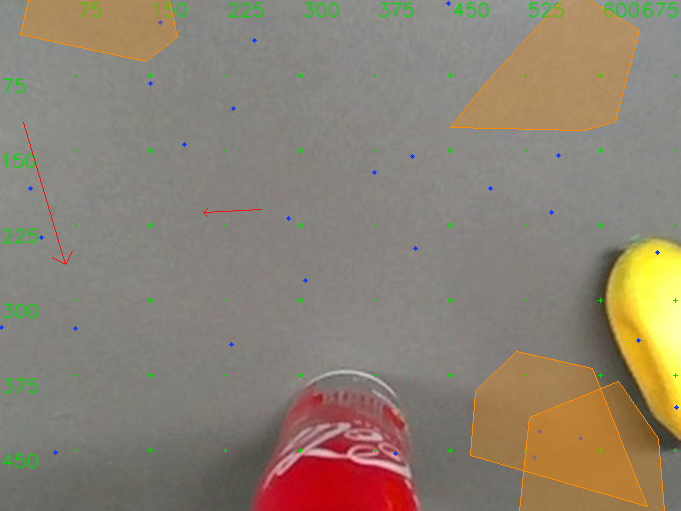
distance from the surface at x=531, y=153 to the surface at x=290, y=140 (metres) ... 0.099
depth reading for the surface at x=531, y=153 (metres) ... 0.354
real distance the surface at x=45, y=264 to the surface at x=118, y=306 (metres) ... 0.035
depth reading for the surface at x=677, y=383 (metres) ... 0.315
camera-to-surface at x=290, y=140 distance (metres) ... 0.355
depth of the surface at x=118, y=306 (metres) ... 0.360
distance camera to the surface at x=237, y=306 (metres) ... 0.359
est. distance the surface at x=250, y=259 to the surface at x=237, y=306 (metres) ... 0.020
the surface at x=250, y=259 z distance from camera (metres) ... 0.358
